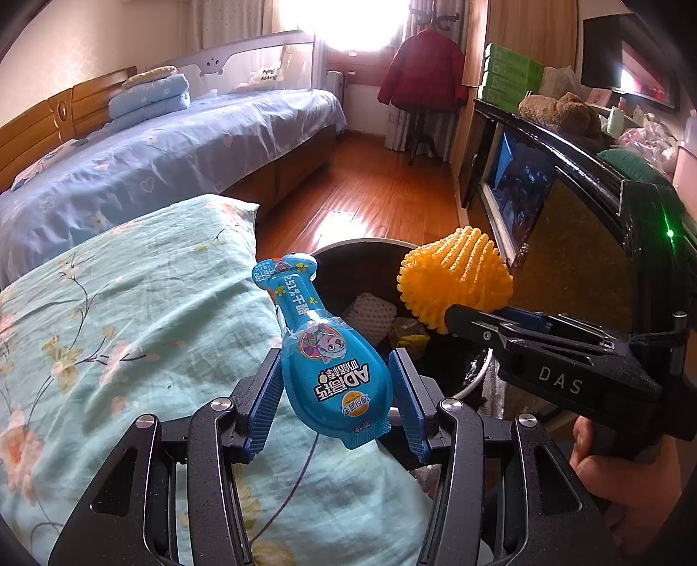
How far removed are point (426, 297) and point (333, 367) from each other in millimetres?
89

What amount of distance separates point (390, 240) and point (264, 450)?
25.3cm

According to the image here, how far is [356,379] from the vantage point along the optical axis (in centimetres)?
10.3

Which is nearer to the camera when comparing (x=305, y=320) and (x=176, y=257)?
(x=305, y=320)

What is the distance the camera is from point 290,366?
10.6 cm

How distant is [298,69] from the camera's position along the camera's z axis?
1.342m

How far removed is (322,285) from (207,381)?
0.173m

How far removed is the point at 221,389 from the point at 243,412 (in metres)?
0.095

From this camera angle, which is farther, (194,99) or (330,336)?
(194,99)

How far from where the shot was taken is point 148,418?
6.2 cm

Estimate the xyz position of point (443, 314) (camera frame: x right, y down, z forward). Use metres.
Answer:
(0.069, 0.018, 0.164)

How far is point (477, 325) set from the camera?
13.5 cm

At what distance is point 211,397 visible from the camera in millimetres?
148

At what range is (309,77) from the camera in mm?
1359

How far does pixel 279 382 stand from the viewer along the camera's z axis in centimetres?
10.4

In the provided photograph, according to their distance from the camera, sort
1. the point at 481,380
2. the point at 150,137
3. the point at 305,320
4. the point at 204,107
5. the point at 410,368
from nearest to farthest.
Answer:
1. the point at 410,368
2. the point at 305,320
3. the point at 481,380
4. the point at 150,137
5. the point at 204,107

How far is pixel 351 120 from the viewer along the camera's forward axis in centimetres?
220.0

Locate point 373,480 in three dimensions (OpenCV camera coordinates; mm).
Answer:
(21, 107, 120)

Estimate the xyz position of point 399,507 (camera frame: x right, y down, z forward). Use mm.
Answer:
(35, 123, 109)

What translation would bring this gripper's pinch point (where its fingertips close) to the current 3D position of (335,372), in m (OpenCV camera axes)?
(0.000, 0.000, -0.027)

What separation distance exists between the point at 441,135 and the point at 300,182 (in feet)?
4.435

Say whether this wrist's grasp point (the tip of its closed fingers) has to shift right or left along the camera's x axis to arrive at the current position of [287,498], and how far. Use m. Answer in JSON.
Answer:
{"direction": "left", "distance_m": 0.024}

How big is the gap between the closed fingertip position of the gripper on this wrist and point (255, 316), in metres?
0.086

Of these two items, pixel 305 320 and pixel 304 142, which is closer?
pixel 305 320

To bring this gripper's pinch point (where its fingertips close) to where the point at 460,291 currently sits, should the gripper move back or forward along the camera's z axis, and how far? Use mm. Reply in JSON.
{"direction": "forward", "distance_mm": 22}

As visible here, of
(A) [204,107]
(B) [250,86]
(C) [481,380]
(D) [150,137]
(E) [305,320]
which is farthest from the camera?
(B) [250,86]

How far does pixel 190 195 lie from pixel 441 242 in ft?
2.113
